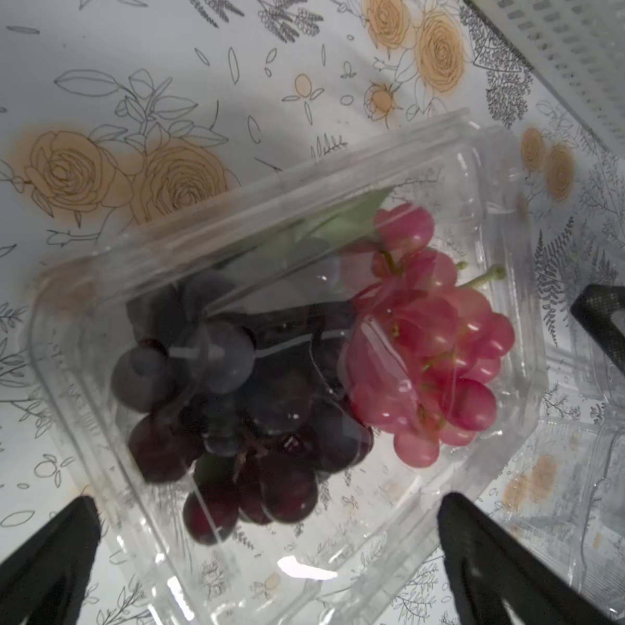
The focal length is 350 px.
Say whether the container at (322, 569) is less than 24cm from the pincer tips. yes
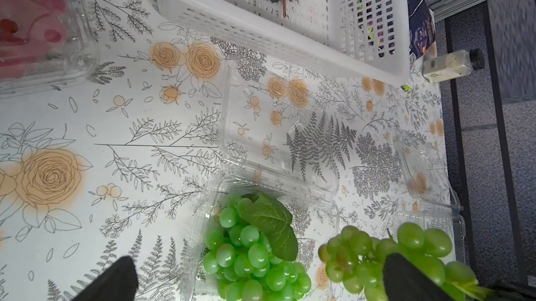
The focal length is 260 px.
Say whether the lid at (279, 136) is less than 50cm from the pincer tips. yes
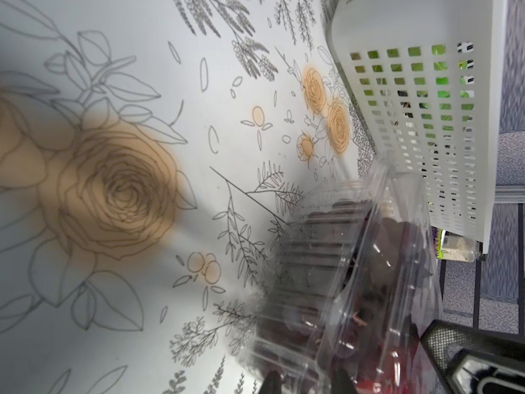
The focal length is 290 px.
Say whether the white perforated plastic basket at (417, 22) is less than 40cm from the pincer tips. yes
